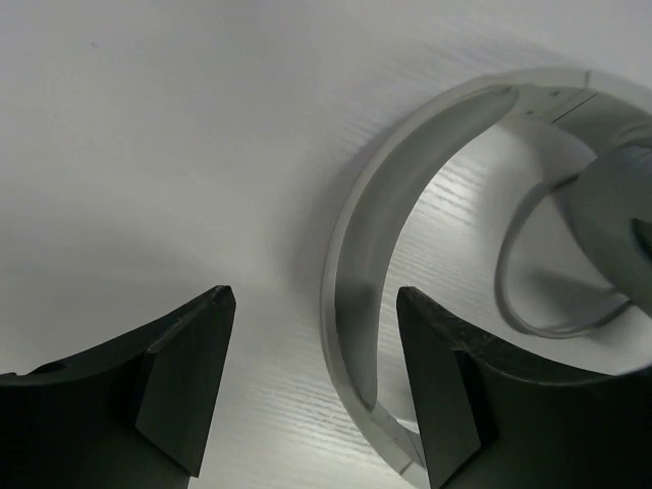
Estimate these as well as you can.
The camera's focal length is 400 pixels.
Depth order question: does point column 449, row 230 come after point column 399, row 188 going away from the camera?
yes
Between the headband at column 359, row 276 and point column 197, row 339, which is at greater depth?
The headband at column 359, row 276 is the more distant one.
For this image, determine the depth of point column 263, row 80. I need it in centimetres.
17.9 cm or so.
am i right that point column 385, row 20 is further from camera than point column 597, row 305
no
